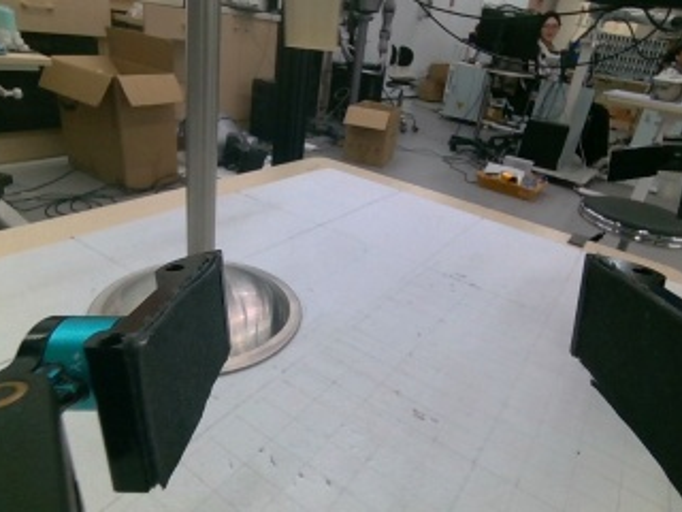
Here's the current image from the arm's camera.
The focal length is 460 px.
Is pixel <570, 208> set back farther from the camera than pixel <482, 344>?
Yes
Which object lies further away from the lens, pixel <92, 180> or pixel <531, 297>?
Pixel <92, 180>
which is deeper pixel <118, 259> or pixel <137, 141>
Pixel <137, 141>
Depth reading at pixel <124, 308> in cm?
33.3 centimeters
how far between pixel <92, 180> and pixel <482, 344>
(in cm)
238.7 centimeters
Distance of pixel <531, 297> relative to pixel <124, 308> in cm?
34.7 centimeters
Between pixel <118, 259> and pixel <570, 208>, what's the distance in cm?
294.5 centimeters
